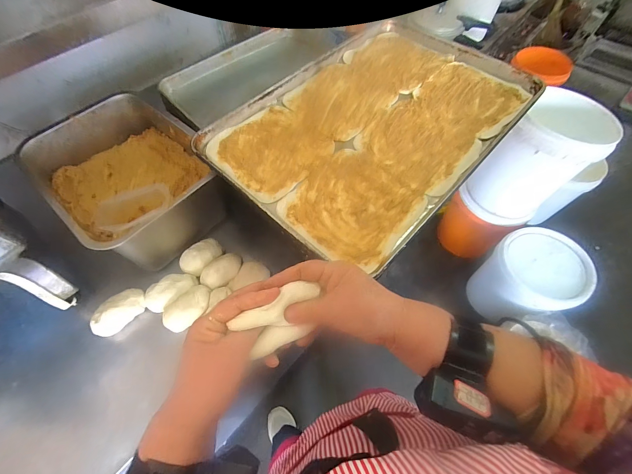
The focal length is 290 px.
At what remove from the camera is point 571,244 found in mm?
1049

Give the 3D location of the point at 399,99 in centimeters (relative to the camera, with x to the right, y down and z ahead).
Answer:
(17.1, -28.0, 59.3)

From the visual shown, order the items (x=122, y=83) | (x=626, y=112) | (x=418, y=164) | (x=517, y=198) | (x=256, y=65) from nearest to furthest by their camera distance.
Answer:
1. (x=418, y=164)
2. (x=256, y=65)
3. (x=122, y=83)
4. (x=517, y=198)
5. (x=626, y=112)

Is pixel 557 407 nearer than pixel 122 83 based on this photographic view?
Yes

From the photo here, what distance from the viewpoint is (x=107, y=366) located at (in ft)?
1.723

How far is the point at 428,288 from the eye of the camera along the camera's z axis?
1377 millimetres

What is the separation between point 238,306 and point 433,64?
663 mm

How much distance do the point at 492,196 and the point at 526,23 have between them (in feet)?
5.363

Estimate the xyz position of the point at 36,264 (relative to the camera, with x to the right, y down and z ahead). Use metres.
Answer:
(-0.451, 0.045, 0.471)

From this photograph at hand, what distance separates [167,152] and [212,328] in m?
0.523

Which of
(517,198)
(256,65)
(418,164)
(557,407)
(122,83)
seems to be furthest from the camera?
(517,198)

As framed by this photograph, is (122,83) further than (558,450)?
Yes

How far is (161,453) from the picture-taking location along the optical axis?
23.3 centimetres

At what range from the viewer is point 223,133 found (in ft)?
1.792

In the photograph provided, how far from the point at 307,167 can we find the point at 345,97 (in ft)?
0.665

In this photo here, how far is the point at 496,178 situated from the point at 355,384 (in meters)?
0.974

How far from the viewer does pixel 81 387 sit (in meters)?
0.508

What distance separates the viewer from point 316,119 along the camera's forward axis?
567mm

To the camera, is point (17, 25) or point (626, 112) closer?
point (17, 25)

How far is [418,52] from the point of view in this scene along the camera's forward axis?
66.5 cm

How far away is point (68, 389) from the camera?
50.2 cm

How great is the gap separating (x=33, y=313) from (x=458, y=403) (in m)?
0.713

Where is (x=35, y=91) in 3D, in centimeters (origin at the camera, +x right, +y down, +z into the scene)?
(-71.9, -37.4, 74.8)
